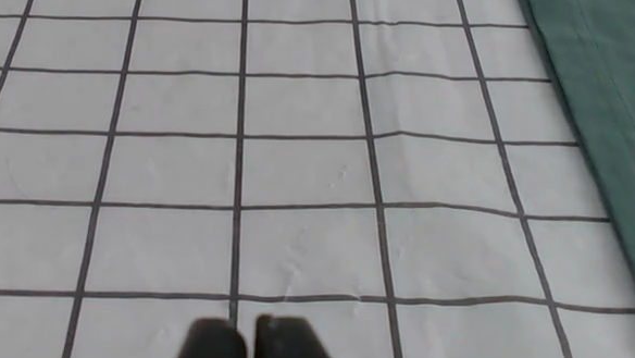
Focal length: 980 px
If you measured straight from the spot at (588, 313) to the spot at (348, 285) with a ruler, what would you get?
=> roughly 3 inches
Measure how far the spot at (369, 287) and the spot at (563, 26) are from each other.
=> roughly 7 inches
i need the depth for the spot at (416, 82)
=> roughly 15 inches
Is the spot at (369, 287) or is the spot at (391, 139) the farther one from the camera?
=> the spot at (391, 139)
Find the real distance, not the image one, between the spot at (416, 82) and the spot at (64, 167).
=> roughly 6 inches
